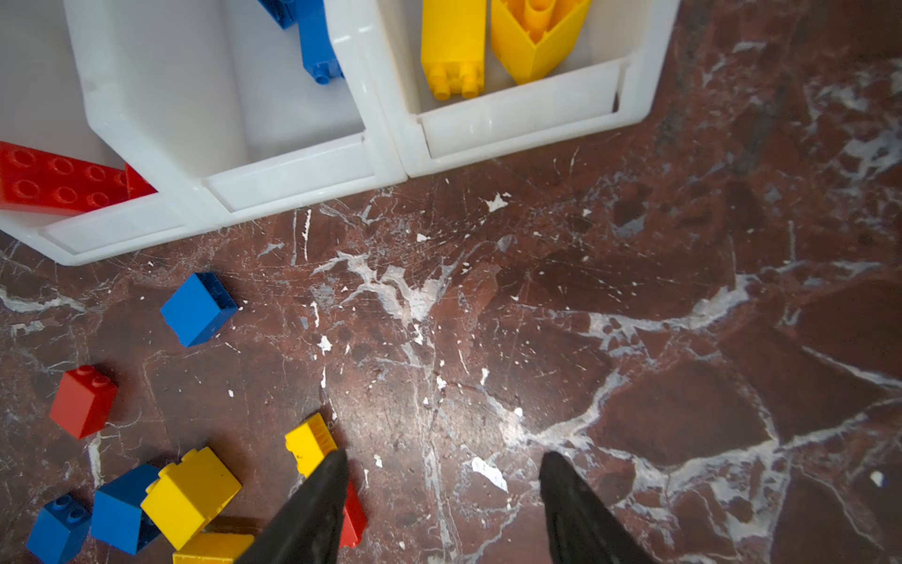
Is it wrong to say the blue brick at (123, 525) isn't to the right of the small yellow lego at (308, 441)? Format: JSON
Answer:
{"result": "no"}
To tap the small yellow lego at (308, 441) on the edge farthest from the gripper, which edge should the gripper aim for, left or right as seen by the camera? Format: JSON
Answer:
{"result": "left"}
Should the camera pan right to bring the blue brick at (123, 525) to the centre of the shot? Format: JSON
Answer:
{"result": "no"}
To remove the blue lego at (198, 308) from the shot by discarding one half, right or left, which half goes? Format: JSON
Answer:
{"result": "left"}
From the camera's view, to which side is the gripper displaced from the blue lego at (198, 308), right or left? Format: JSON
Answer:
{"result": "right"}
